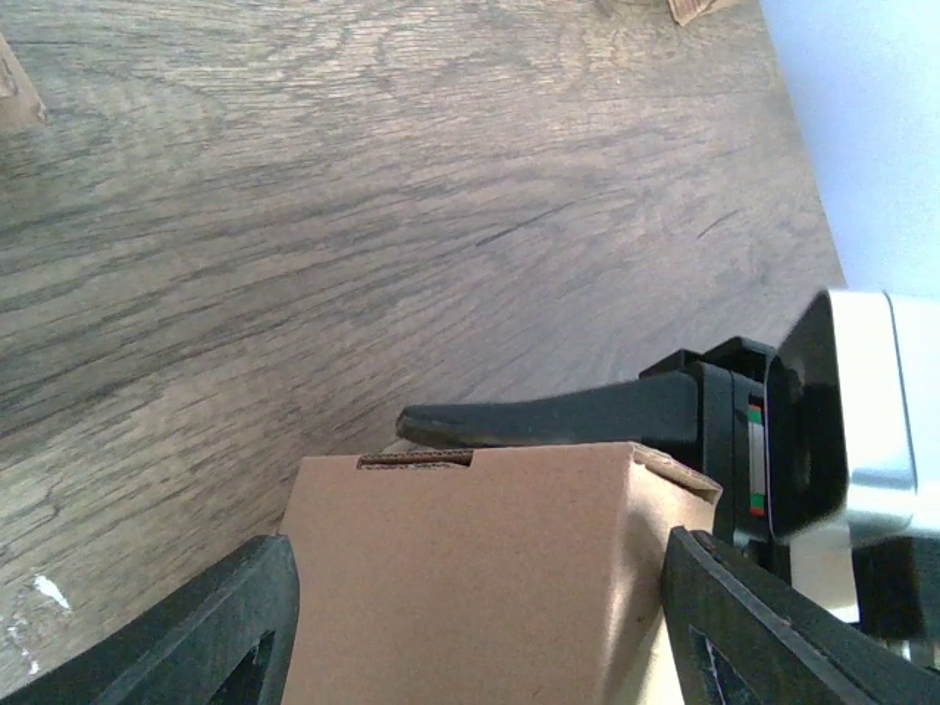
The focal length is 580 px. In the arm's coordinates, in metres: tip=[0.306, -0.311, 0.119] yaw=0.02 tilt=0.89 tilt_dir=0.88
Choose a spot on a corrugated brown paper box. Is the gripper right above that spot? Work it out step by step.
Corrugated brown paper box: at (475, 576)
Where the gripper would land: (257, 522)
Error right in the image: about 0.011 m
Error up in the image: about -0.004 m
Image right, in the arm's axes = (cos(yaw), sin(yaw)) = (cos(0.02), sin(0.02)) = (1.000, 0.020)
Image up, in the arm's axes = (-sin(yaw), cos(yaw)) = (-0.020, 1.000)
Move = error right * image right + error up * image up = 0.011 * (1.000, 0.020) + (-0.004) * (-0.020, 1.000) = (0.011, -0.004) m
Goal = tip + move = (0.306, -0.311) + (0.011, -0.004) = (0.317, -0.315) m
Length of the move = sqrt(0.011^2 + (-0.004)^2) = 0.012 m
Lined up (within 0.02 m)? 0.012 < 0.02, so yes
